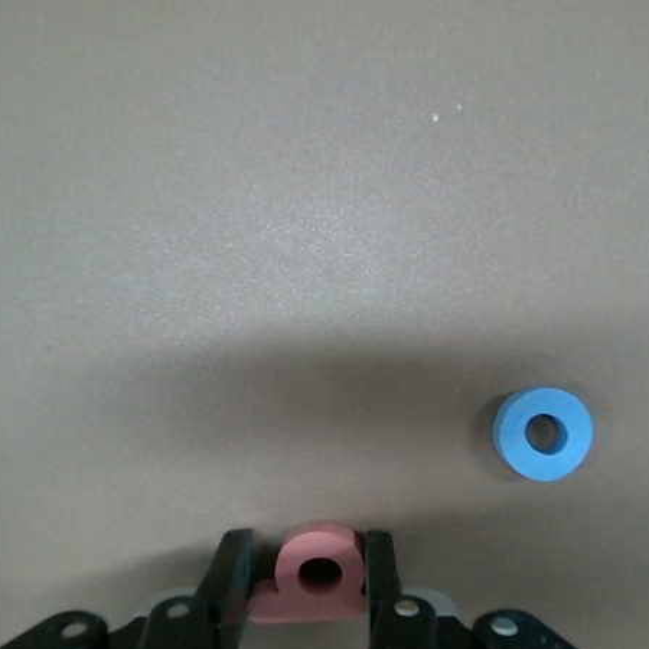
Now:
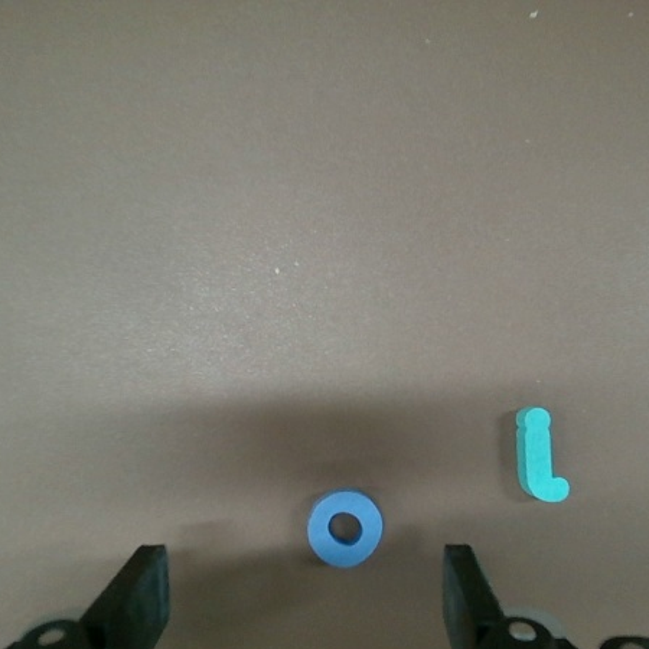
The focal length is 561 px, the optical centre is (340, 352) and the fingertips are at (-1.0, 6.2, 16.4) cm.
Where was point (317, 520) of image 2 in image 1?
[510, 426]
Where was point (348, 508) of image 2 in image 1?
[548, 408]
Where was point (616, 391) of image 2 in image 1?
out of view
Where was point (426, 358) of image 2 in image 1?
[630, 216]
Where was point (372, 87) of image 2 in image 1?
out of view
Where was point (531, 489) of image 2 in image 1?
out of view
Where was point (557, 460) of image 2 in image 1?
out of view
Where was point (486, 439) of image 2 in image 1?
out of view
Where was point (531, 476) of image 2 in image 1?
out of view
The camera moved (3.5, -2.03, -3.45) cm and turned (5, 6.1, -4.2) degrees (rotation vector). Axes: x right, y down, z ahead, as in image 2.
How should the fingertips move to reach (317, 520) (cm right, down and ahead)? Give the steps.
Same point in image 1: (510, 426)
Lens distortion: small
With the camera's turn undone = (510, 426) rotated by (-5, -6.1, 4.2) degrees = (441, 484)
Parallax in x = 441 - 317 = 124 px
Pixels from centre = 441 - 340 = 101 px
Depth = (focal length · move right - pixels from centre · move ahead) / parallax = (561 · 3.5 - 101 · (-3.45)) / 124 = (1963.5 - (-348.45)) / 124 = 2311.95 / 124 = 18.6 cm
Right of the camera = (x - centre x) · depth / focal length = (317 - 340) · 18.6 / 561 = -0.8 cm
Down from the camera = (y - centre y) · depth / focal length = (520 - 352) · 18.6 / 561 = 5.6 cm
From the fingertips = (right, down, depth) - fingertips = (-0.8, 5.6, 18.6) - (-1.0, 6.2, 16.4) = (0.2, -0.6, 2.2) cm
If I closed now, would that point be between the fingertips? no
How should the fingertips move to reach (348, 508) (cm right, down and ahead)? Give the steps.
Same point in image 1: (548, 408)
Lens distortion: small
With the camera's turn undone = (548, 408) rotated by (-5, -6.1, 4.2) degrees = (478, 468)
Parallax in x = 478 - 348 = 130 px
Pixels from centre = 478 - 340 = 138 px
Depth = (focal length · move right - pixels from centre · move ahead) / parallax = (561 · 3.5 - 138 · (-3.45)) / 130 = (1963.5 - (-476.1)) / 130 = 2439.6 / 130 = 18.8 cm
Right of the camera = (x - centre x) · depth / focal length = (348 - 340) · 18.8 / 561 = 0.3 cm
Down from the camera = (y - centre y) · depth / focal length = (508 - 352) · 18.8 / 561 = 5.2 cm
From the fingertips = (right, down, depth) - fingertips = (0.3, 5.2, 18.8) - (-1.0, 6.2, 16.4) = (1.3, -1.0, 2.4) cm
If I closed now, would that point be between the fingertips? no
